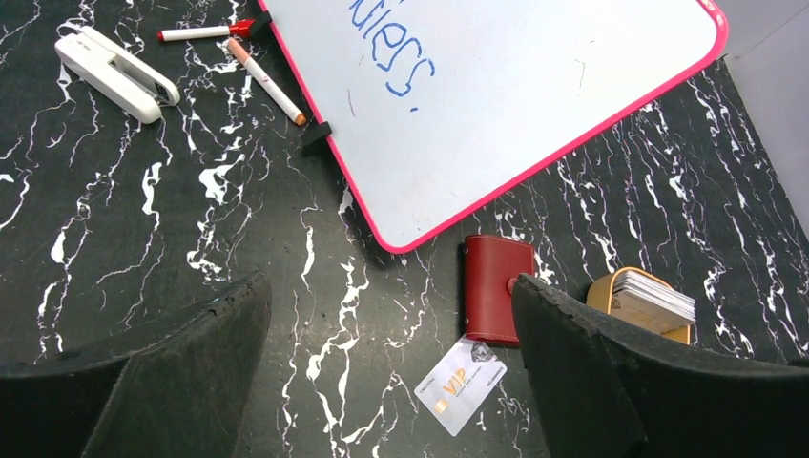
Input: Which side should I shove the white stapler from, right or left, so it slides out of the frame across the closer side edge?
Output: right
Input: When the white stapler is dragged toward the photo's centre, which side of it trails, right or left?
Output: left
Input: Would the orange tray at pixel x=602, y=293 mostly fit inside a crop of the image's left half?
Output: no
